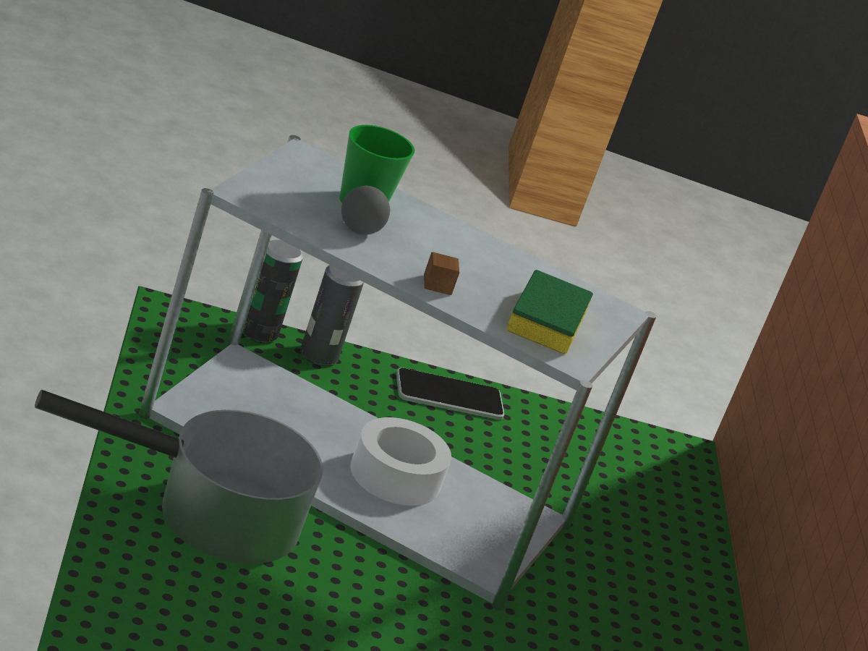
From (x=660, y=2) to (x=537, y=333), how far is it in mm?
2626

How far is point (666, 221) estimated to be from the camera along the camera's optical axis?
5431 millimetres

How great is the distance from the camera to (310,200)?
2606 millimetres

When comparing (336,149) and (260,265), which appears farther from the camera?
(336,149)

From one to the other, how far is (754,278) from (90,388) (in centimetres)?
187.8

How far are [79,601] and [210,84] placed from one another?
3.077 meters

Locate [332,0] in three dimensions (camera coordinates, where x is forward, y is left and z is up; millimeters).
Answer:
(5622, 259, 827)

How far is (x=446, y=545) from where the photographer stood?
264.1cm

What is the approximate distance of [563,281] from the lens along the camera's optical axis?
2557 mm

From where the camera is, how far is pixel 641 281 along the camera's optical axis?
511.9 centimetres

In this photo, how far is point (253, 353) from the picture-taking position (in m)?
2.875

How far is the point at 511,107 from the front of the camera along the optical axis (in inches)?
223.45

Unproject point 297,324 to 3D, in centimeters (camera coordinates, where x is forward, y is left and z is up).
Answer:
(449.3, 27.7, 0.2)

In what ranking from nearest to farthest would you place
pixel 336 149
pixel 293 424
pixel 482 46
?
pixel 293 424, pixel 336 149, pixel 482 46

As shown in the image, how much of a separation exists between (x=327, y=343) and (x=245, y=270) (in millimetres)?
1738

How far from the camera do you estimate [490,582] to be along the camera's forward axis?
2603mm

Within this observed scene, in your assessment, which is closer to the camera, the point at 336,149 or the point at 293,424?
the point at 293,424

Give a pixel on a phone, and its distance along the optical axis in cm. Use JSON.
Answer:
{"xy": [449, 393], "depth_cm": 294.5}
